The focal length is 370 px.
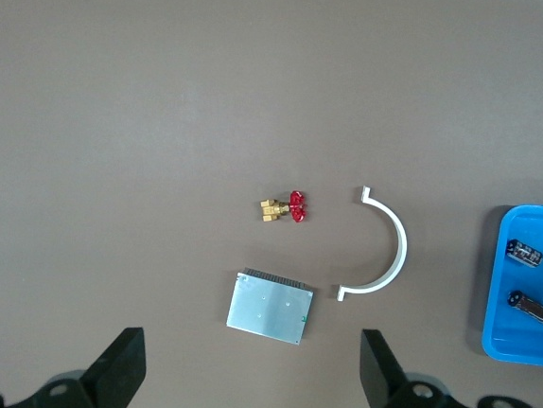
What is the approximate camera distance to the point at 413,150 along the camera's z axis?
60.3 centimetres

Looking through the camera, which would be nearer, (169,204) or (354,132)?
(354,132)

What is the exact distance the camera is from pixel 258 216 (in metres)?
0.639

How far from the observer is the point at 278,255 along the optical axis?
64.3 cm

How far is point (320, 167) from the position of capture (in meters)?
0.620

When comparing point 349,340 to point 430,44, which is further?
point 349,340

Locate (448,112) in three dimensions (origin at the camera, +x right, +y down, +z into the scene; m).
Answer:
(0.288, -0.149, 0.592)

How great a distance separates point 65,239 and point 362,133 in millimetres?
565

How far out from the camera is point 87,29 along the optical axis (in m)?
0.630

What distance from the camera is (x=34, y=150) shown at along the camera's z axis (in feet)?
2.172

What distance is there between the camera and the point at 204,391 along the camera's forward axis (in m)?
0.681

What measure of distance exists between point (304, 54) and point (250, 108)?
0.124 m

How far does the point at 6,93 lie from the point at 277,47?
0.488 meters

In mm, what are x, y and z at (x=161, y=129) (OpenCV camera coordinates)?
(-191, -129, 638)

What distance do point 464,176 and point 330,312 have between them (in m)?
0.323

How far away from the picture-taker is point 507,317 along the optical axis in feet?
2.018

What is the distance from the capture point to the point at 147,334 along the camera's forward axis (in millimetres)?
680

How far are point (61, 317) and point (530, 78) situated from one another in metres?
0.918

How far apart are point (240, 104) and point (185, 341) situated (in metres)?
0.438

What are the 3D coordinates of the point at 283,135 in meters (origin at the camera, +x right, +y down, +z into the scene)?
(0.020, -0.115, 0.620)

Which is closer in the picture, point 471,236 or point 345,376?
point 471,236
